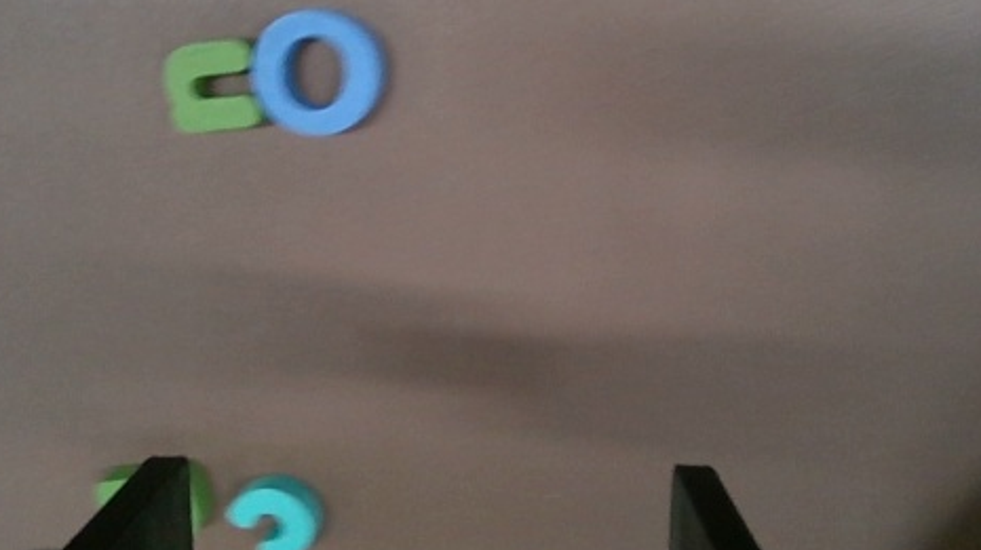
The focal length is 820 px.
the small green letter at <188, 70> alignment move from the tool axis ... 6.6 cm left and 9.0 cm up
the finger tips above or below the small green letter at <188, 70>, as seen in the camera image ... below
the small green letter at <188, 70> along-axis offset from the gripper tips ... 5.6 cm
